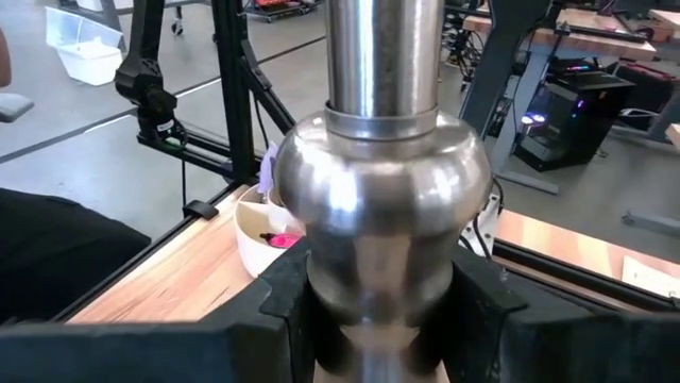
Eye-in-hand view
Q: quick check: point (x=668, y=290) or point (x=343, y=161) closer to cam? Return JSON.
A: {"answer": "point (x=343, y=161)"}
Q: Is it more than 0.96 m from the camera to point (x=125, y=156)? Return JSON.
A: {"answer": true}
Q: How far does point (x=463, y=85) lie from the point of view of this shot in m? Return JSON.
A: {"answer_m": 3.12}
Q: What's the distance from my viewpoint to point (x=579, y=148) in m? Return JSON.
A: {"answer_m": 2.09}
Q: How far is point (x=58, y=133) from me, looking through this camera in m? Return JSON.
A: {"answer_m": 2.11}
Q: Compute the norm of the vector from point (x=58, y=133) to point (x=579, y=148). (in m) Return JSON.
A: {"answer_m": 3.21}
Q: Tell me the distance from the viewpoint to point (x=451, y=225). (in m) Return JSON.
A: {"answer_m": 0.06}
